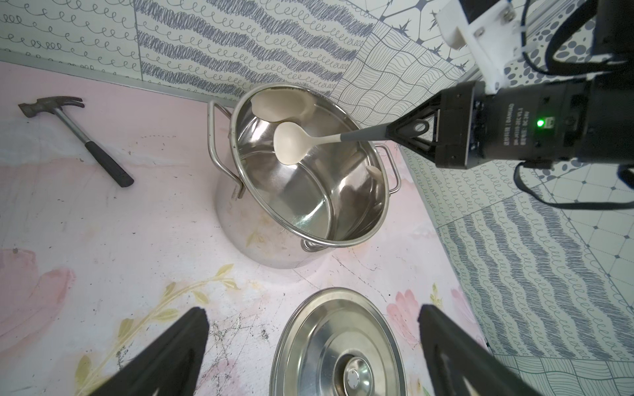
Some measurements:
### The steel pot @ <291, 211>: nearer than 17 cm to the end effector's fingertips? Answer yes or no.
no

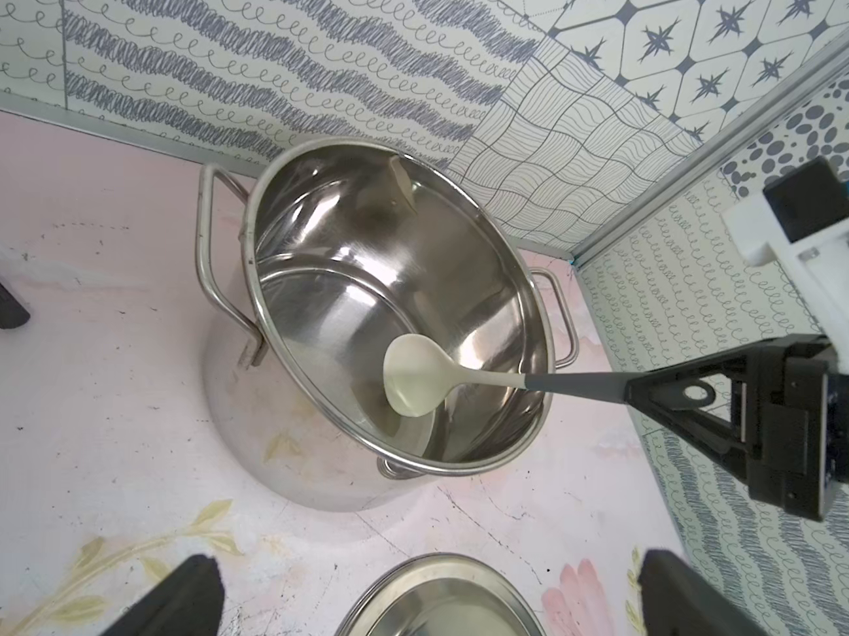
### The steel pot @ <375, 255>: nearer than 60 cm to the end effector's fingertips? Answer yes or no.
yes

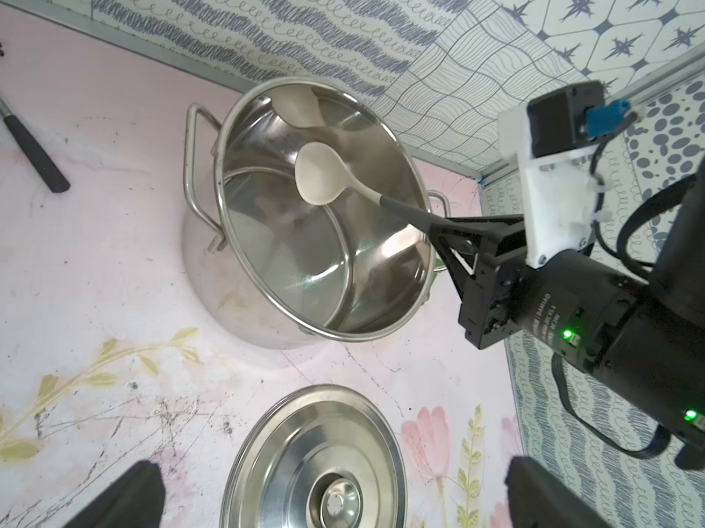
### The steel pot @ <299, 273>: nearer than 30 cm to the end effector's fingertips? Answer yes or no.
no

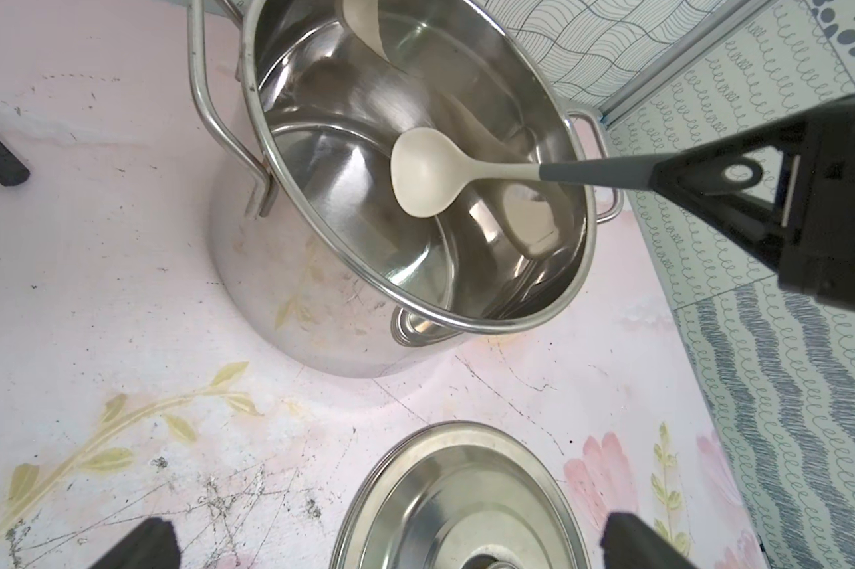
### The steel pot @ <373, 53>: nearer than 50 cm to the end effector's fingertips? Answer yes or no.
yes

